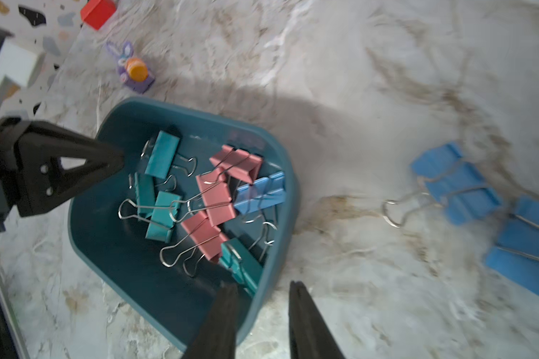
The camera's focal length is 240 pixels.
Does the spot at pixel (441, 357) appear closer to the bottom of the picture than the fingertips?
Yes.
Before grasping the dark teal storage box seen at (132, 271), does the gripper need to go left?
Yes.
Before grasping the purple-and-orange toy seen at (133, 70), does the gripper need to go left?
Yes.
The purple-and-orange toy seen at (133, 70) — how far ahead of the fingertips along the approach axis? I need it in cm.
28.1
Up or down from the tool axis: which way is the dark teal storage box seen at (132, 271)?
down
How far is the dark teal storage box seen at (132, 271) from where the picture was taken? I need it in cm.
24.4
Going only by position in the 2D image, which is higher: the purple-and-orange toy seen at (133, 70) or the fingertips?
The purple-and-orange toy seen at (133, 70).
